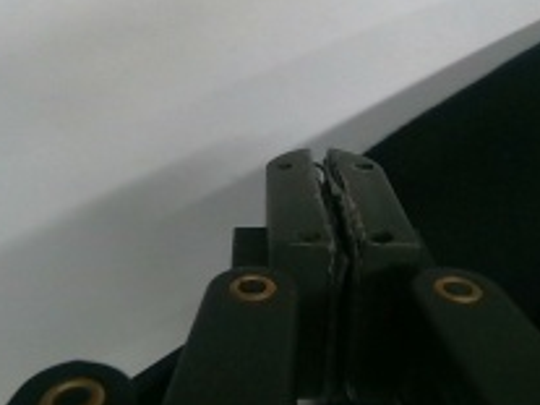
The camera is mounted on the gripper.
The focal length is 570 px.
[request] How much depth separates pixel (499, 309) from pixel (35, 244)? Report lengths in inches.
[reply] About 2.3 inches.
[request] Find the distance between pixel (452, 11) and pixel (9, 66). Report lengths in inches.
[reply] About 5.0 inches.
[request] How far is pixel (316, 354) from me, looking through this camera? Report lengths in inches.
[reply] About 3.3 inches.
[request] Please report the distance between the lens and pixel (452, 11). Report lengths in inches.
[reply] About 6.7 inches.
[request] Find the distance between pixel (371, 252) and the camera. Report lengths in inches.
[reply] About 3.1 inches.
